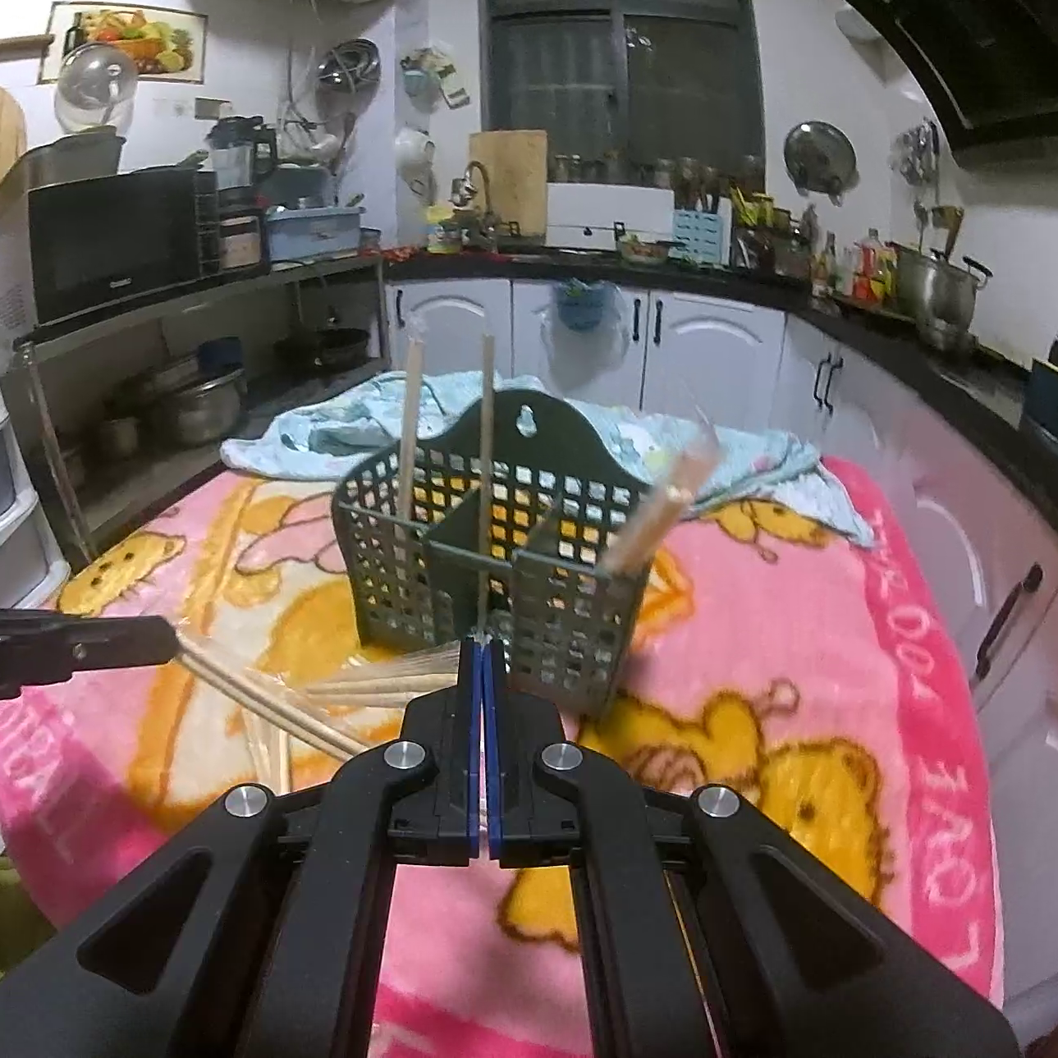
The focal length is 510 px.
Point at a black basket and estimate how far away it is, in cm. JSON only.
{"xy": [564, 615], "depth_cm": 24.3}
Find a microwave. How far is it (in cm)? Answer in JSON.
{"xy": [162, 237], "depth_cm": 71.7}
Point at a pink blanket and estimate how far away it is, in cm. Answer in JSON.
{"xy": [796, 670], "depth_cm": 28.6}
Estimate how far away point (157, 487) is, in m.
0.884
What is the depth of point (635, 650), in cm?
31.9
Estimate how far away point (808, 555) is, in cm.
39.4
